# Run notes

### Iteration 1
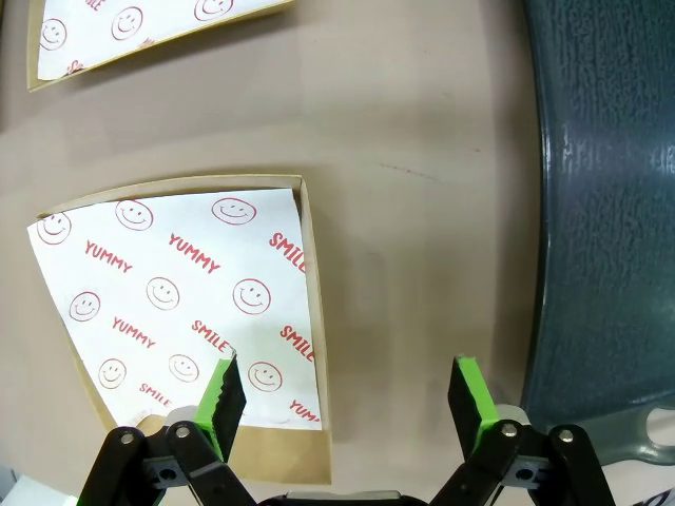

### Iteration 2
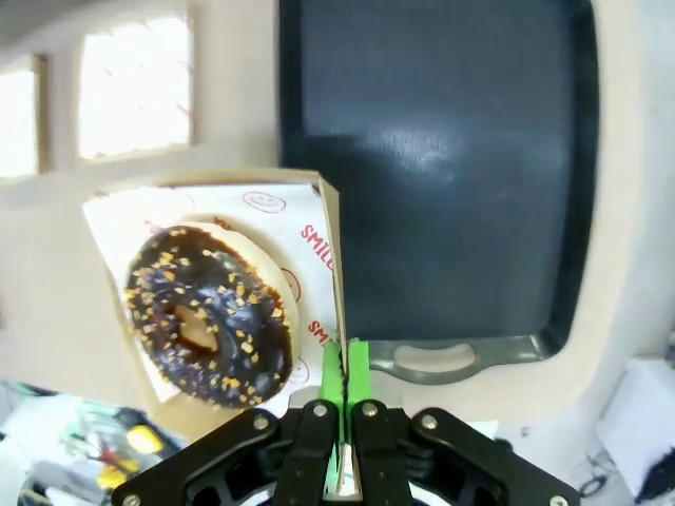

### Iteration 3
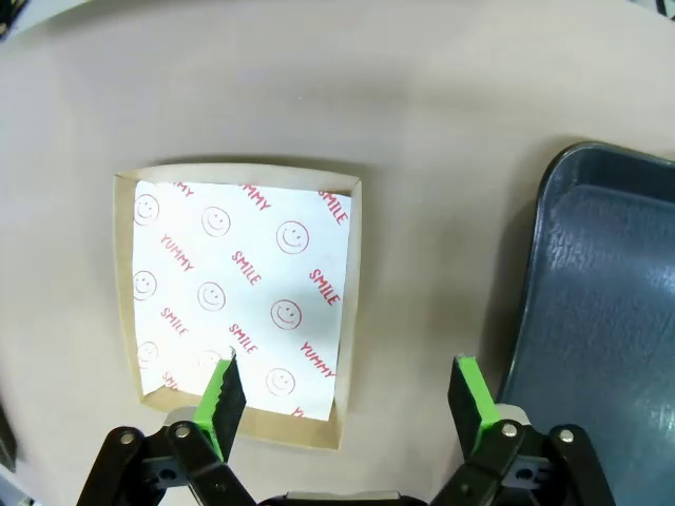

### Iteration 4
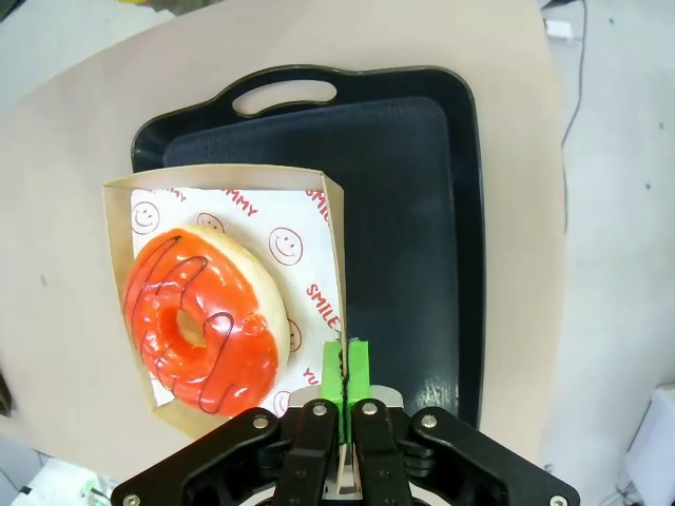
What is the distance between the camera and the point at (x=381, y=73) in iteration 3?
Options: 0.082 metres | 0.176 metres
0.176 metres
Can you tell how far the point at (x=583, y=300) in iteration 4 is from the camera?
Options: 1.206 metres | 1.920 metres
1.206 metres
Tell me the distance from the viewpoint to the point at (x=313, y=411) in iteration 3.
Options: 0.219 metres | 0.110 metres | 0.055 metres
0.219 metres
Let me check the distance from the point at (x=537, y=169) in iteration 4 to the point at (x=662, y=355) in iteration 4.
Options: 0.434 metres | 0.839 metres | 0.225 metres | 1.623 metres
1.623 metres
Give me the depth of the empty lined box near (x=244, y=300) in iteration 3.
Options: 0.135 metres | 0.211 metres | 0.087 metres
0.211 metres
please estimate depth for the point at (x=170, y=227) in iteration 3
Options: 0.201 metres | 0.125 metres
0.201 metres
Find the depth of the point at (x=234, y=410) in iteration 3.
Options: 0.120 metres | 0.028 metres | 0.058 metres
0.120 metres
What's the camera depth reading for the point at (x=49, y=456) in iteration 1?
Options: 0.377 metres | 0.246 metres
0.246 metres
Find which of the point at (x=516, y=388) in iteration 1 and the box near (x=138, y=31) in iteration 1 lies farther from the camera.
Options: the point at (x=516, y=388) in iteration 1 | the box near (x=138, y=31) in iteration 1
the point at (x=516, y=388) in iteration 1
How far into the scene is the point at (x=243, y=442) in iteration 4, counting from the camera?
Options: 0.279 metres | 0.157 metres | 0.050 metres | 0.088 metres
0.088 metres
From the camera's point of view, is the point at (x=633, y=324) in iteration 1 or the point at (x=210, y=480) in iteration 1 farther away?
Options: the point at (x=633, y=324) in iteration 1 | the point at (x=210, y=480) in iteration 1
the point at (x=633, y=324) in iteration 1
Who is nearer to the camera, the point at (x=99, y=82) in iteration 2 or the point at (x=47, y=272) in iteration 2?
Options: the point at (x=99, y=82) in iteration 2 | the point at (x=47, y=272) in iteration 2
the point at (x=99, y=82) in iteration 2
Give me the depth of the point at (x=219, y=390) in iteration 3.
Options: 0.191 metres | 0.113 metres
0.113 metres
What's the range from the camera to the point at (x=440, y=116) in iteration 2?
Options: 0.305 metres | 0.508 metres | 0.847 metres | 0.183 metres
0.305 metres
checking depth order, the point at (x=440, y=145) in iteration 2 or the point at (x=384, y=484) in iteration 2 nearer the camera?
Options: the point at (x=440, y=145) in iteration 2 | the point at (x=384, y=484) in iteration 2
the point at (x=384, y=484) in iteration 2
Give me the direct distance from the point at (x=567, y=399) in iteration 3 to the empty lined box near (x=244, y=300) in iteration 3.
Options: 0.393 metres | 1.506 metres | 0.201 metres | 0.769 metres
0.201 metres
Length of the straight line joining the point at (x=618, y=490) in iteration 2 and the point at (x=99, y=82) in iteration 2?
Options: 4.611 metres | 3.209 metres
3.209 metres
